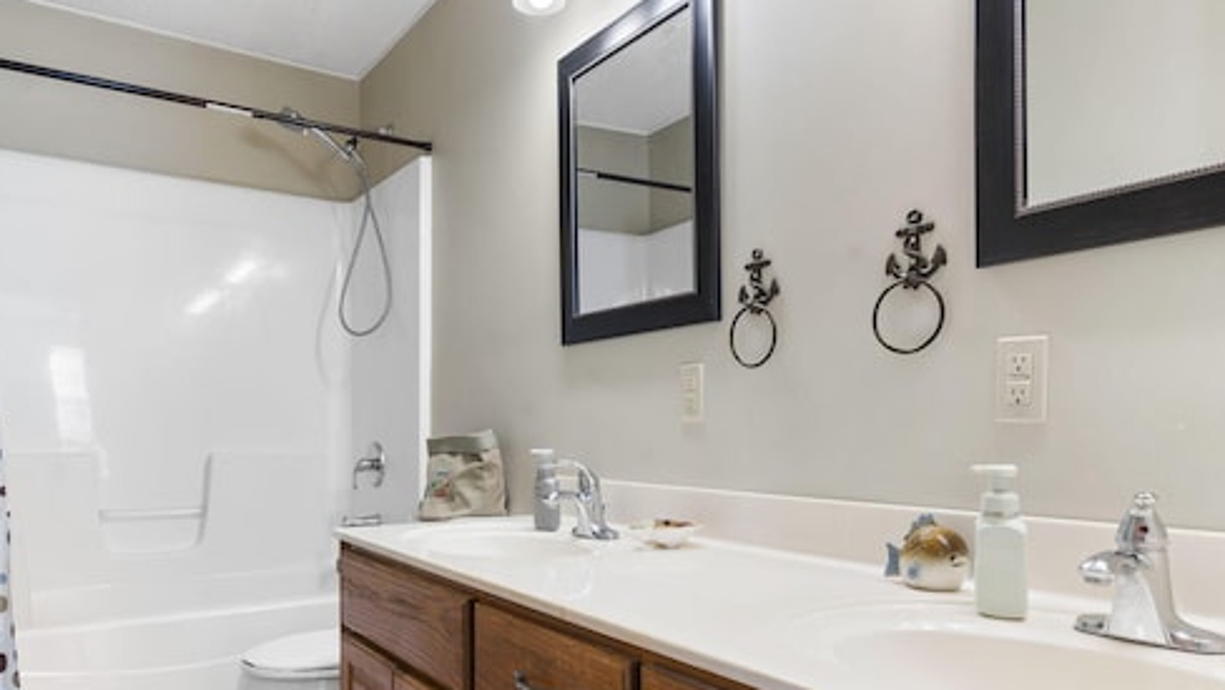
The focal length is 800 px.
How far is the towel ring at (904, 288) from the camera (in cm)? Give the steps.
Edges: (871, 318), (947, 318)
Physical size ≈ 11.5 cm
Size in pixels = 947 − 871 = 76 px
Depth = focal length × physical size / size in pixels = 800 × 11.5 / 76 = 121.1 cm
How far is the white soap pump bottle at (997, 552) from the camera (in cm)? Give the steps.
Edges: (996, 463), (1001, 619)
Physical size ≈ 18.3 cm
Size in pixels = √((1001 − 996)² + (619 − 463)²) = 156 px
Depth = focal length × physical size / size in pixels = 800 × 18.3 / 156 = 93.8 cm
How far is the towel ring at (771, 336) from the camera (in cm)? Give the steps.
Edges: (752, 303), (752, 369)
Physical size ≈ 12.1 cm
Size in pixels = 369 − 303 = 66 px
Depth = focal length × physical size / size in pixels = 800 × 12.1 / 66 = 146.7 cm
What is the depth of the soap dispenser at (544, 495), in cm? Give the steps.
Edges: (545, 448), (547, 532)
Physical size ≈ 18.6 cm
Size in pixels = √((547 − 545)² + (532 − 448)²) = 84 px
Depth = focal length × physical size / size in pixels = 800 × 18.6 / 84 = 177.1 cm
